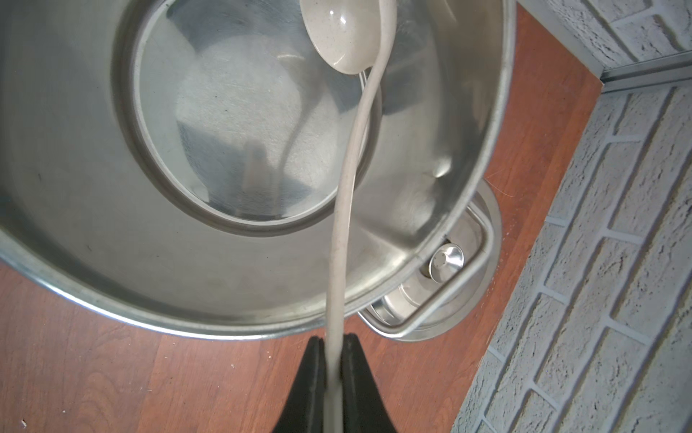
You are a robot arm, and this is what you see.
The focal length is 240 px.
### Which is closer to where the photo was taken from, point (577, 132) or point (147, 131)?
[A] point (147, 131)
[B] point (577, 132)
[A] point (147, 131)

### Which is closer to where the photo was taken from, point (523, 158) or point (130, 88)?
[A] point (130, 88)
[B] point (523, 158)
[A] point (130, 88)

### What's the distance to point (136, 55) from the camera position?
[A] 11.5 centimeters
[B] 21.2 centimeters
[B] 21.2 centimeters

